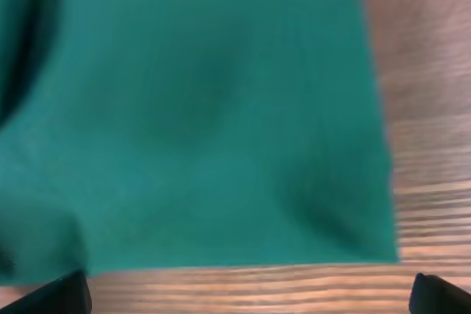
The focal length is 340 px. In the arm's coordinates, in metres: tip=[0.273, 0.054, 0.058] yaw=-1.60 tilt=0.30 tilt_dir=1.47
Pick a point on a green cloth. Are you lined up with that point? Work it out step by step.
Green cloth: at (156, 131)
Where the gripper would land: (302, 185)
Gap right in the image ≈ -0.075 m
Gap up in the image ≈ 0.019 m
Image right, in the arm's axes = (cos(yaw), sin(yaw)) = (cos(-1.60), sin(-1.60)) = (-0.029, -1.000)
Image up, in the arm's axes = (-sin(yaw), cos(yaw)) = (1.000, -0.029)
Move = gap right × image right + gap up × image up = -0.075 × (-0.029, -1.000) + 0.019 × (1.000, -0.029) = (0.021, 0.074) m
New position = tip + move = (0.273, 0.054) + (0.021, 0.074) = (0.294, 0.128) m
Length of the move = √(0.021² + 0.074²) = 0.077 m
Lined up (within 0.02 m)? 0.077 ≥ 0.02, so no
